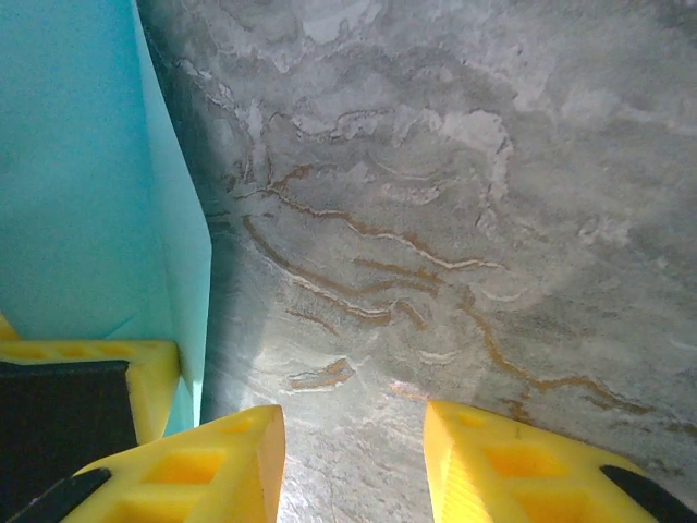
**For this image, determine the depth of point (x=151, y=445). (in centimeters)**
7.2 centimeters

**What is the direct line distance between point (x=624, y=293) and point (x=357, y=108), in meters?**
0.064 meters

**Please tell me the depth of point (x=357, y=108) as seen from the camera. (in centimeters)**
9.5 centimeters

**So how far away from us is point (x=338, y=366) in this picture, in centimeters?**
11.3 centimeters

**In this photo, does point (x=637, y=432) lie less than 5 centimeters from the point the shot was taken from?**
Nope

